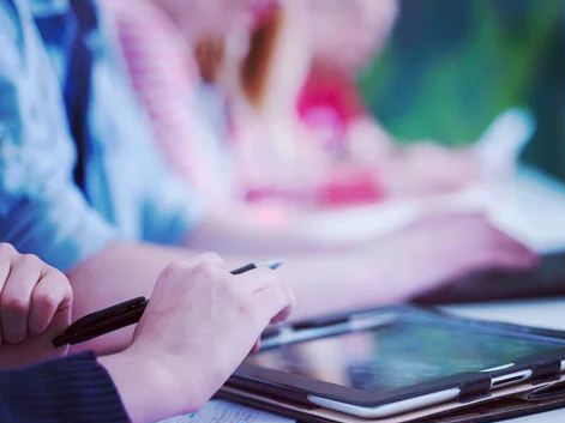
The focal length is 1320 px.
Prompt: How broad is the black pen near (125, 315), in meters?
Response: Around 0.013 meters, I'd say.

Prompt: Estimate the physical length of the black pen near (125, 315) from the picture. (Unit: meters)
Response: It's about 0.138 meters long.

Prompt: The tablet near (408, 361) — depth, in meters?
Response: The depth is 0.796 meters.

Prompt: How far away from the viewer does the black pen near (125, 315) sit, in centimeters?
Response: Depth: 75.2 centimeters.

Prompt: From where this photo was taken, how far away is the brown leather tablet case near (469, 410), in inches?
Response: It's 29.0 inches away.

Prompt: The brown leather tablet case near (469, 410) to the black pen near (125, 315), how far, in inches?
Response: roughly 8.0 inches

